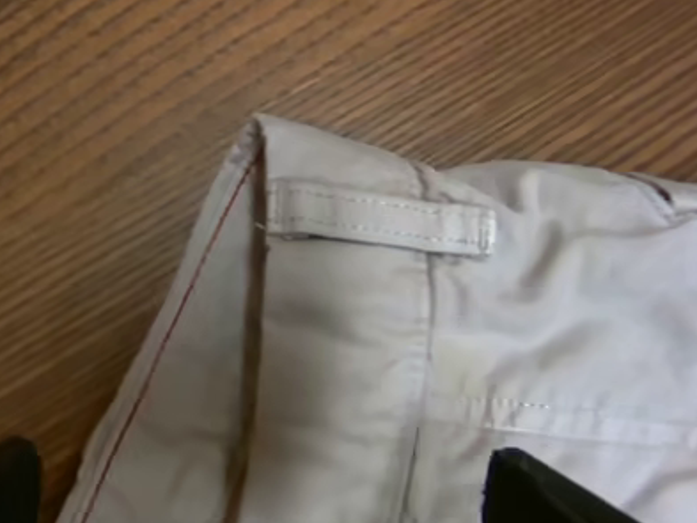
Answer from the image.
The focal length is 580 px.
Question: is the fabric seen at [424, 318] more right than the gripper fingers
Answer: yep

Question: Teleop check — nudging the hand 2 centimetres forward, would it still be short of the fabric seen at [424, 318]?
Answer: yep

